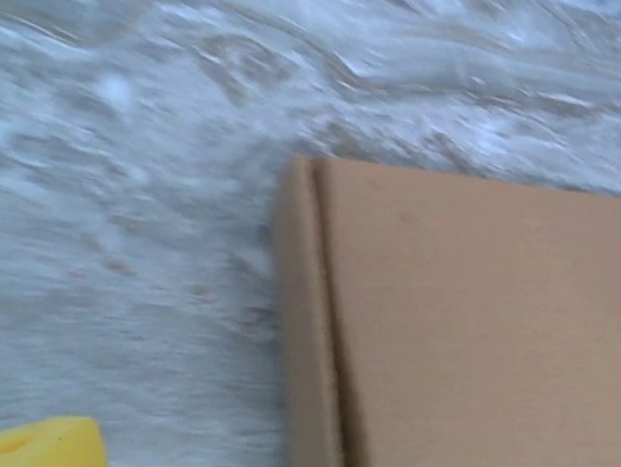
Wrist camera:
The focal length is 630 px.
From the viewpoint of this shot, is the surface at [413, 367] under 10 cm away? True or false?
Answer:
False
Length of the straight line joining the surface at [118, 305] and the surface at [413, 367]? No need to be exact.
Answer:
Roughly 12 cm in a straight line.
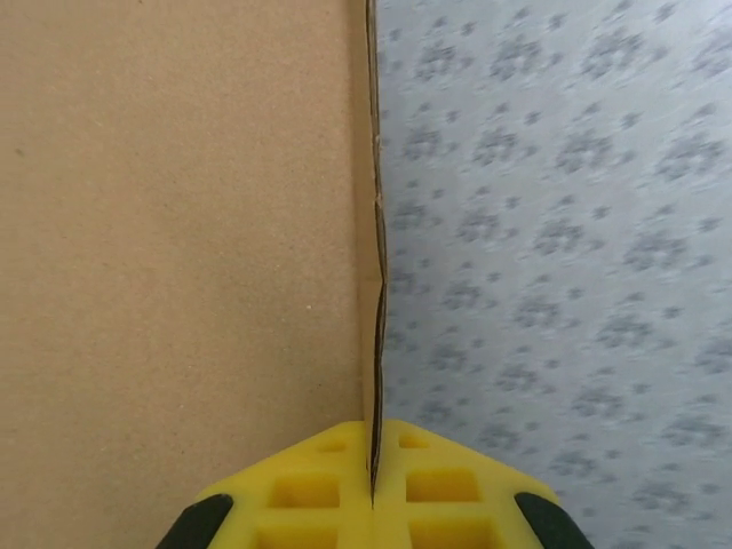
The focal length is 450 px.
From the viewpoint of this shot, is the surface at [466, 461] under 5 cm away? True or false?
Answer:
False
Length of the straight line joining the surface at [403, 132] and the surface at [509, 62]? No need to be exact.
Answer:
Roughly 14 cm in a straight line.
